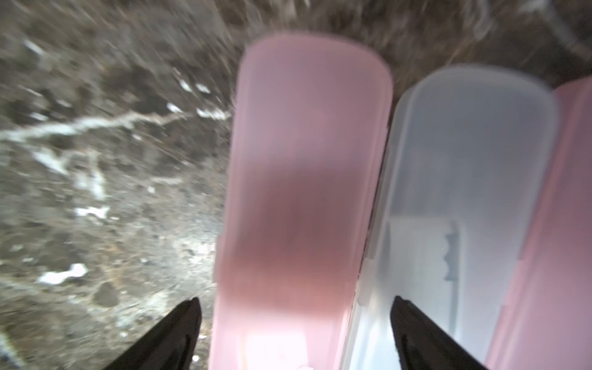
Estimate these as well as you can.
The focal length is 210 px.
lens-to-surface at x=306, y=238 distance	126 mm.
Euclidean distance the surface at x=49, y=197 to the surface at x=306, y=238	156 mm.
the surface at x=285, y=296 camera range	131 mm.
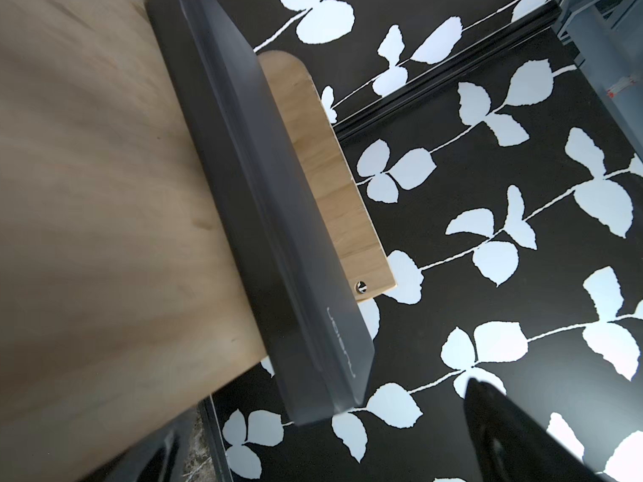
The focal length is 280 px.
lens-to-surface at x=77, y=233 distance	65 mm.
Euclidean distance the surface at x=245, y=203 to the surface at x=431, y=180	552 mm.
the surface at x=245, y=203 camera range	113 mm.
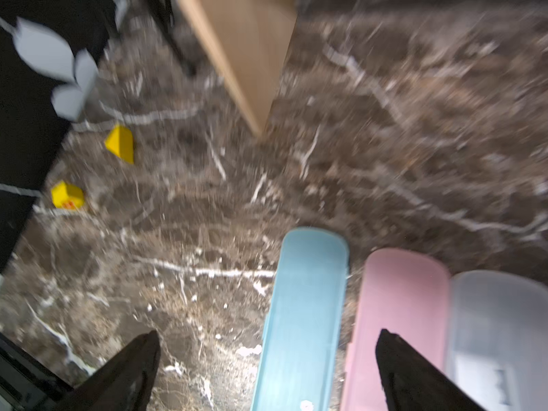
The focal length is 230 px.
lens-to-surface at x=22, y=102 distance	391 mm.
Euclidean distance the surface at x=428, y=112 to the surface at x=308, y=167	154 mm.
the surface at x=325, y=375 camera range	236 mm.
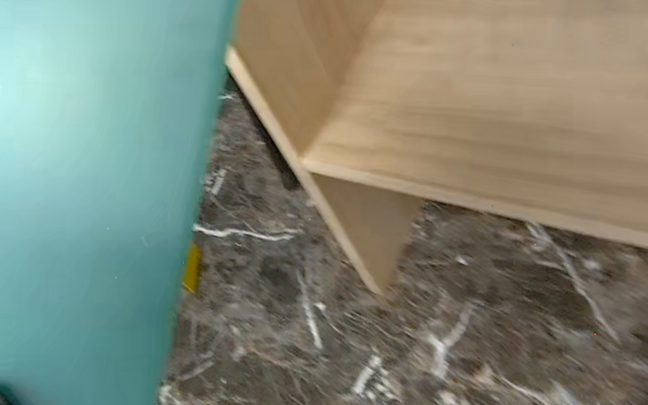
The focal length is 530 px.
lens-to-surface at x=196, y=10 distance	113 mm.
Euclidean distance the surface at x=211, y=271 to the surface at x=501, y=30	402 mm.
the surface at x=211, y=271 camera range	639 mm.
